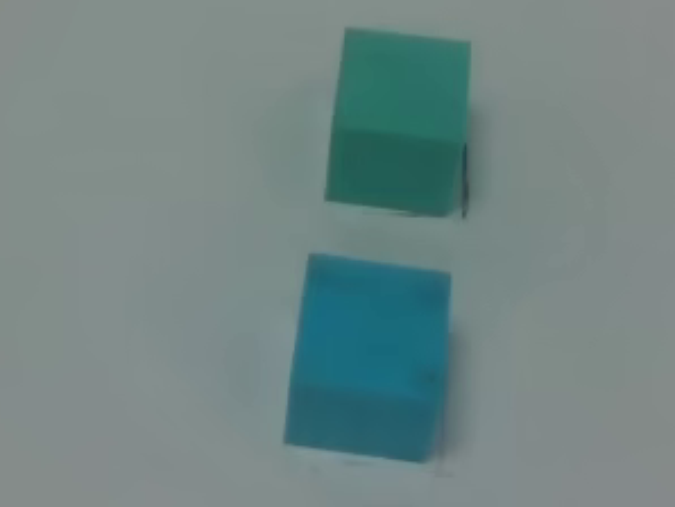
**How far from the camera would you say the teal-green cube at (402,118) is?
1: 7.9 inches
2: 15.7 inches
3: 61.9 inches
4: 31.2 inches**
2: 15.7 inches

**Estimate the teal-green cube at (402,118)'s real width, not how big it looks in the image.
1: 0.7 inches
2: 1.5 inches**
2: 1.5 inches

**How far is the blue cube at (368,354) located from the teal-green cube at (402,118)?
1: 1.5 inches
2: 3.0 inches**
2: 3.0 inches

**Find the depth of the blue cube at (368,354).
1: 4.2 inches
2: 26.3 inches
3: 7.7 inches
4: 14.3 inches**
4: 14.3 inches

